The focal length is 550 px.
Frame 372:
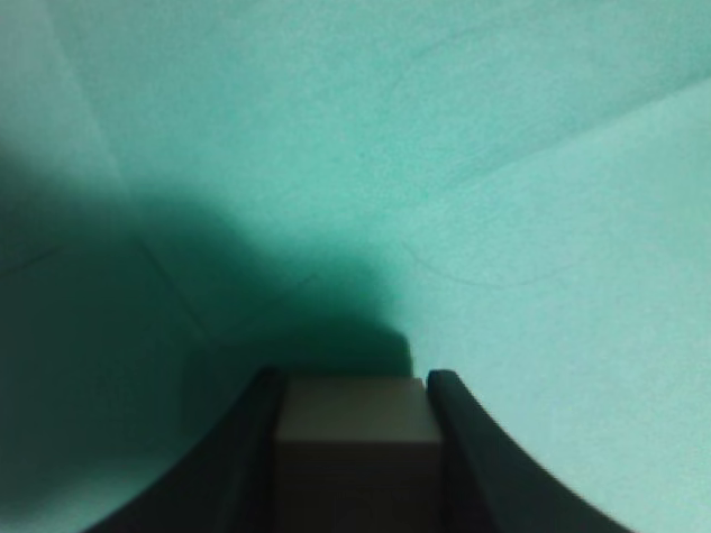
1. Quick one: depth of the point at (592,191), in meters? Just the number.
0.134
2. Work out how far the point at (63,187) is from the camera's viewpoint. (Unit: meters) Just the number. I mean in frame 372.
0.110
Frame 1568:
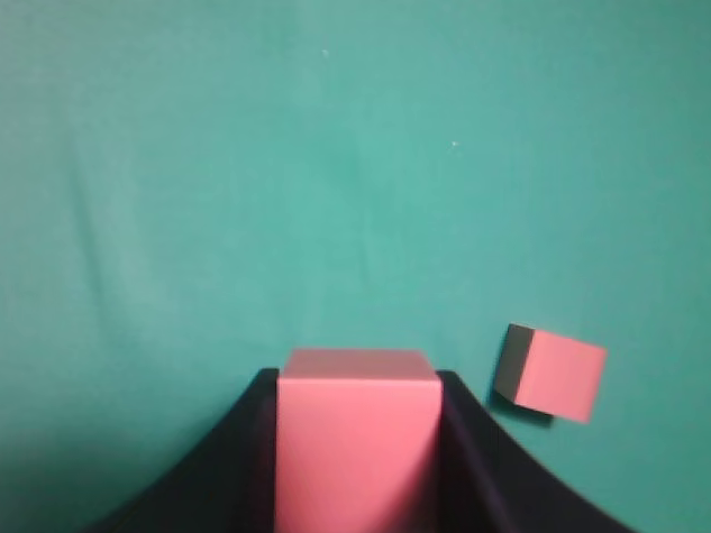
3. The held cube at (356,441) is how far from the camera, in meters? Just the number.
0.104
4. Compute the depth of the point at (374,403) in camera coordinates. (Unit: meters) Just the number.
0.104
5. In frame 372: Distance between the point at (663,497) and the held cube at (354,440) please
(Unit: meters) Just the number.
0.110
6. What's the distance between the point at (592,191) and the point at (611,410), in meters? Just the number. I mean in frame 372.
0.058
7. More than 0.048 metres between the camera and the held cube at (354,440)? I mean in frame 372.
Yes.
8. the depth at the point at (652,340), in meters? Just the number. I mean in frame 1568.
0.253
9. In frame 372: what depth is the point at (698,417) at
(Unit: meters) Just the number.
0.153
